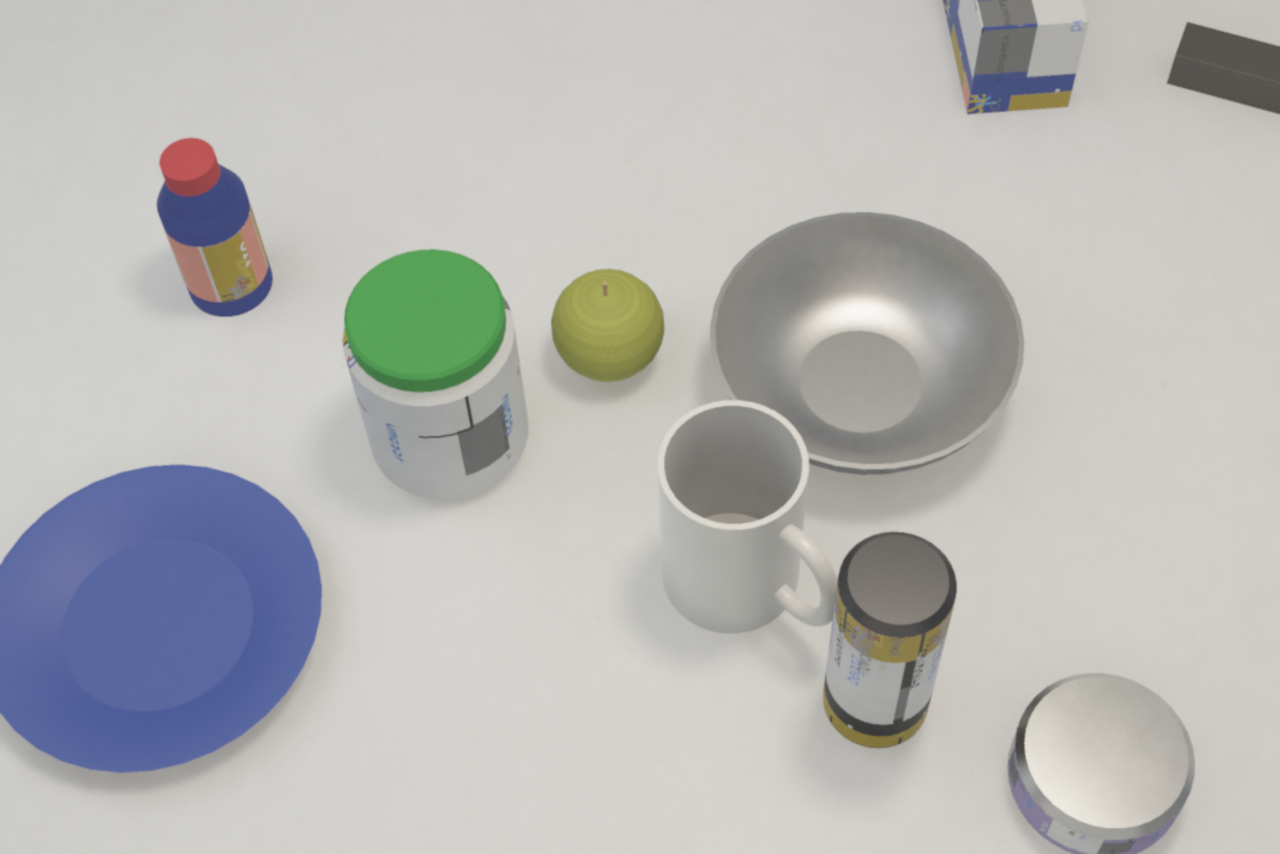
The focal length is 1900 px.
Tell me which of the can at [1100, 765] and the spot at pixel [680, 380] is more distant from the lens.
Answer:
The spot at pixel [680, 380] lies farther out.
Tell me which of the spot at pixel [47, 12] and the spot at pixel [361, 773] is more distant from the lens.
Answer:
The spot at pixel [47, 12] lies farther out.
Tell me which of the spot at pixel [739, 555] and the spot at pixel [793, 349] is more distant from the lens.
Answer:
The spot at pixel [793, 349] lies farther out.
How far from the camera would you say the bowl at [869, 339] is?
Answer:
Estimated at 107.1 centimeters.
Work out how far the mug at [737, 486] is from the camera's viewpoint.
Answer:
Somewhere near 98.9 centimeters.
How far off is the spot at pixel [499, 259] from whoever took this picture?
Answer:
Around 111.3 centimeters.
